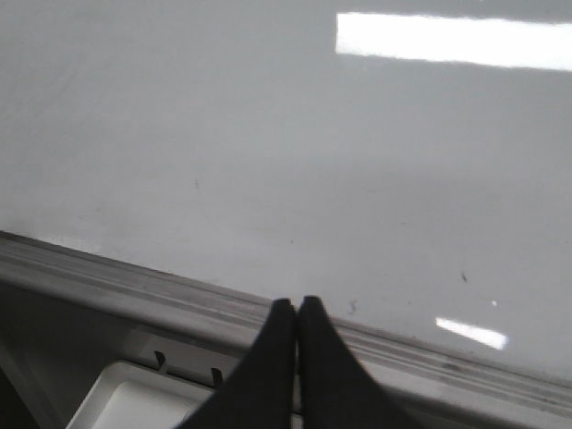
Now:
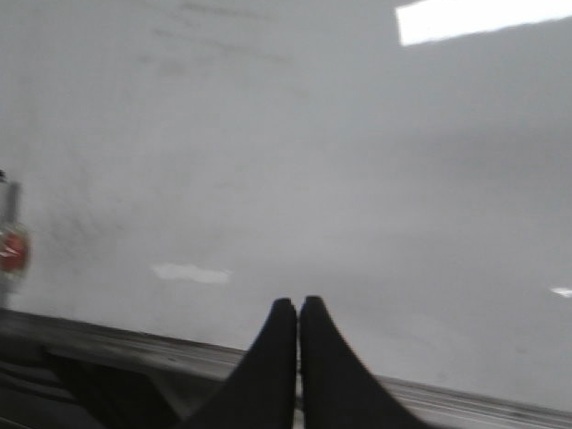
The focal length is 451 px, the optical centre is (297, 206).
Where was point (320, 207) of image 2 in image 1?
[221, 65]
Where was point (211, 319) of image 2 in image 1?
[32, 200]
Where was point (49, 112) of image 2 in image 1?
out of view
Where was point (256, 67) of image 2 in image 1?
out of view
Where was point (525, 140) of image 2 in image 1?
[503, 9]
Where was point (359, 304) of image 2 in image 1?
[248, 200]
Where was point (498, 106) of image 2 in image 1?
out of view
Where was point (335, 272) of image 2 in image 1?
[225, 154]
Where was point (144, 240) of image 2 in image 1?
out of view
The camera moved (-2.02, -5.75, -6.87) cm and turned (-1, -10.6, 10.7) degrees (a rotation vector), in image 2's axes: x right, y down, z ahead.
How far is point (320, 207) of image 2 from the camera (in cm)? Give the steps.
In image 1: (221, 65)
Lens distortion: small
Without the rotation = (221, 65) rotated by (1, 10.6, -10.7) degrees = (279, 68)
Parallax in y = 68 - 207 = -139 px
Pixels from centre = 68 - 206 = -138 px
Depth = (focal length * move down - pixels from centre * move ahead) / parallax = (451 * (-5.75) - (-138) * (-6.87)) / (-139) = (-2593.25 - 948.06) / (-139) = -3541.31 / (-139) = 25.5 cm
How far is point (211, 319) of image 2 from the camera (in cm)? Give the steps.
In image 1: (32, 200)
Lens distortion: small
Without the rotation = (32, 200) rotated by (1, 10.6, -10.7) degrees = (136, 231)
Parallax in y = 231 - 319 = -88 px
Pixels from centre = 231 - 206 = 25 px
Depth = (focal length * move down - pixels from centre * move ahead) / parallax = (451 * (-5.75) - 25 * (-6.87)) / (-88) = (-2593.25 - (-171.75)) / (-88) = -2421.5 / (-88) = 27.5 cm
